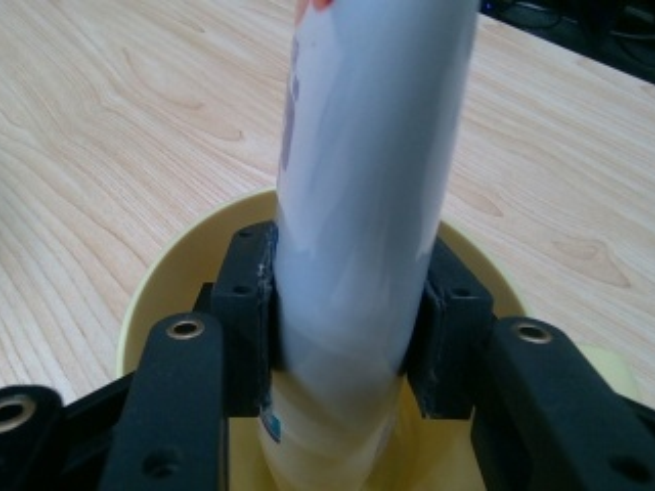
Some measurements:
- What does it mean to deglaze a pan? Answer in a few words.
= Loosening browned bits with liquid
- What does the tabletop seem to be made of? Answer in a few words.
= Light wood or wood-look laminate
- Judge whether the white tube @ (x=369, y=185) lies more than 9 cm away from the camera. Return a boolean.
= false
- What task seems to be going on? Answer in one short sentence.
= The gripper seems to be putting a white tube into a yellow cup or taking it out.
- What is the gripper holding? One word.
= Tube
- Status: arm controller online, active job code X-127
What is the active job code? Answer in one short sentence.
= The active job code is X-127.
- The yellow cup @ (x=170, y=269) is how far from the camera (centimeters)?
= 8.6
